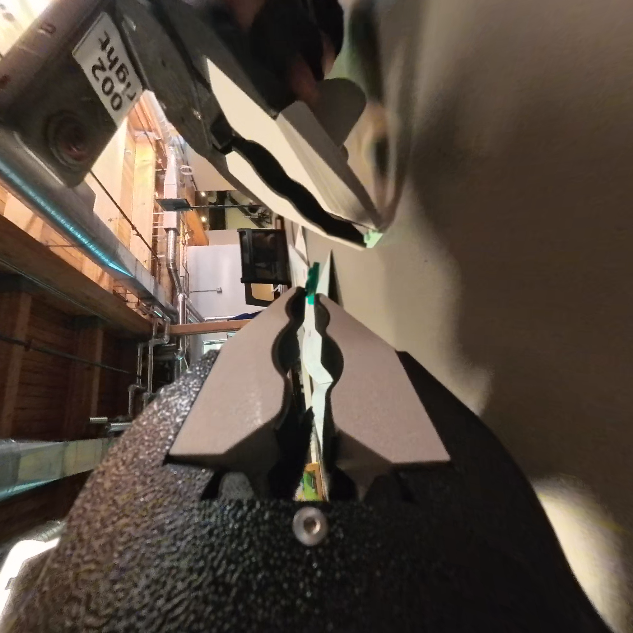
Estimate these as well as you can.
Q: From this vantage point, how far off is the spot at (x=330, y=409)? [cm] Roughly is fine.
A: approximately 7 cm
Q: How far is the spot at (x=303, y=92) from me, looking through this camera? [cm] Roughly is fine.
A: approximately 13 cm
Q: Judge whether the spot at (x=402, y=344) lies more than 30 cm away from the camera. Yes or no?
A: no
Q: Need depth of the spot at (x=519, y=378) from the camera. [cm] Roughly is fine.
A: approximately 8 cm
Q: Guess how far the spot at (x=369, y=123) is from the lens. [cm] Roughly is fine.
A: approximately 16 cm
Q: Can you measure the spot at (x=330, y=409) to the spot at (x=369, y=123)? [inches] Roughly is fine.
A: approximately 6 in
